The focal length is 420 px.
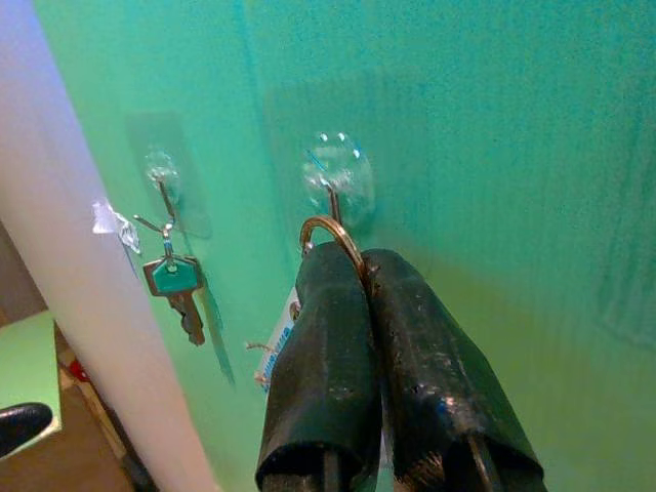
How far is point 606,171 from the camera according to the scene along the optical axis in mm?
76

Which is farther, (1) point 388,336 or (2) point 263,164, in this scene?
(2) point 263,164

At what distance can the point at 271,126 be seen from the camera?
0.422 ft

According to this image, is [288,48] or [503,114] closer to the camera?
[503,114]

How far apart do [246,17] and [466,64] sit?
67 mm

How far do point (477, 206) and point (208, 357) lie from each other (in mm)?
203

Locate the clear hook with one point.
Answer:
(334,182)

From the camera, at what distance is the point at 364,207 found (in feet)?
0.383

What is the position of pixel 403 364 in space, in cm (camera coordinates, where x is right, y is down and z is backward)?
(1.1, 1.8, -6.2)

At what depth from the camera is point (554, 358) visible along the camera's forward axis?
0.100 meters

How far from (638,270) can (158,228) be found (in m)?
0.206

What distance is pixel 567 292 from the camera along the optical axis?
9.0cm

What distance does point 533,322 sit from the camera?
3.89 inches

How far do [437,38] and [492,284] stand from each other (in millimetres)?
58

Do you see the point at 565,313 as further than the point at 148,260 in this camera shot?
No

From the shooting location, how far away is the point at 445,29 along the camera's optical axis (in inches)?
3.32

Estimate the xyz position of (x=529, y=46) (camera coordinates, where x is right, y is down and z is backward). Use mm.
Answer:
(37, -36, -76)

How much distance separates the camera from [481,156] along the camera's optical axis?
90 millimetres

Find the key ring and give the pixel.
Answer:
[333, 230]
